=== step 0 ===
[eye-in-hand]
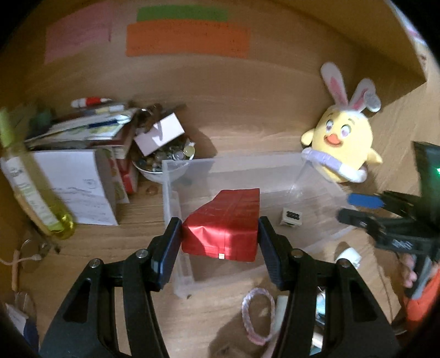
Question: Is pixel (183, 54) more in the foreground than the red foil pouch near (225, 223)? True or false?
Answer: False.

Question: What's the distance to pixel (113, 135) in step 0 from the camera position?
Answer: Approximately 15.9 cm.

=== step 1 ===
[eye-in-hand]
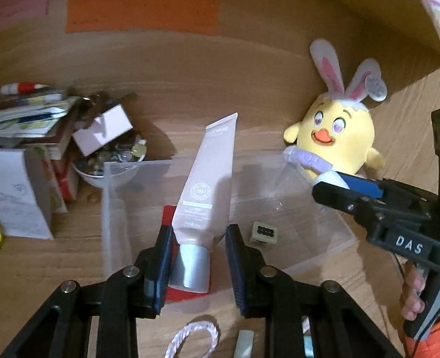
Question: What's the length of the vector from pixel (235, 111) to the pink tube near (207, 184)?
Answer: Approximately 25.5 cm.

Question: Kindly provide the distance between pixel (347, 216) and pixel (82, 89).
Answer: Approximately 48.4 cm.

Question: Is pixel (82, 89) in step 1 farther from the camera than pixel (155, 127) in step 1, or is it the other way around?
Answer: Pixel (155, 127) in step 1.

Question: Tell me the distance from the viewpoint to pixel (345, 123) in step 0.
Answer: Approximately 26.4 cm.

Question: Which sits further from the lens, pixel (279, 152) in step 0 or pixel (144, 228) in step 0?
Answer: Pixel (279, 152) in step 0.

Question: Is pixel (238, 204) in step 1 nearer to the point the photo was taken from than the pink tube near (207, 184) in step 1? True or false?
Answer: False.

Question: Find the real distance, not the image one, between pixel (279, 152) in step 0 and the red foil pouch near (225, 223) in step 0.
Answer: Approximately 35.3 cm.

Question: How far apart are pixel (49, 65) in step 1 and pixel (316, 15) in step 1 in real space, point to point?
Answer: Approximately 43.2 cm.

